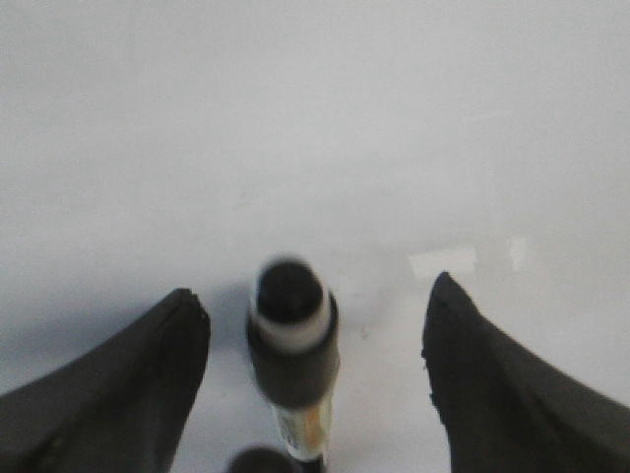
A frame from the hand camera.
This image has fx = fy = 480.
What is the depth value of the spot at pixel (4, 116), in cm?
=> 16.6 cm
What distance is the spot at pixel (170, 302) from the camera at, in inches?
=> 4.1 in
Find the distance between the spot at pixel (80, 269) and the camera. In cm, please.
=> 16.2 cm
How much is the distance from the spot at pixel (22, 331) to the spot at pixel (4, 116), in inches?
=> 2.9 in
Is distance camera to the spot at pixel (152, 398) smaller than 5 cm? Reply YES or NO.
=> NO
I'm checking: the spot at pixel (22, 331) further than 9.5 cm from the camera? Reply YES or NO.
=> YES
